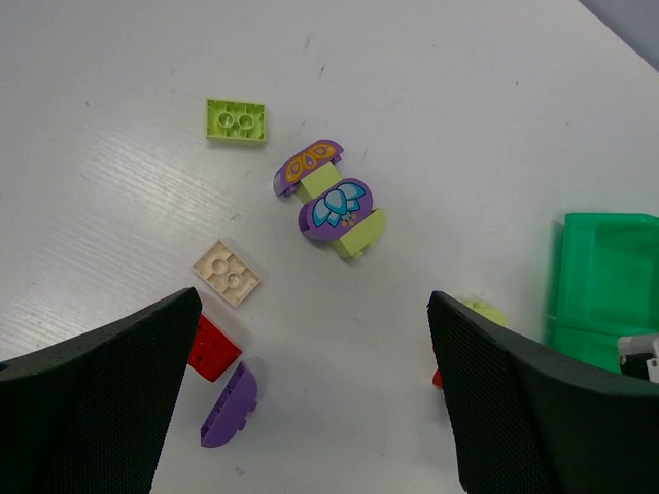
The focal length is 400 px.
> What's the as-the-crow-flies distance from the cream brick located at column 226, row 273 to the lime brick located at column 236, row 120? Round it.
about 0.13 m
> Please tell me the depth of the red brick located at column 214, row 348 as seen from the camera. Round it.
about 0.29 m
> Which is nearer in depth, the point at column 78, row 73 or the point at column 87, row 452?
the point at column 87, row 452
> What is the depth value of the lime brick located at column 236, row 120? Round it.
about 0.33 m
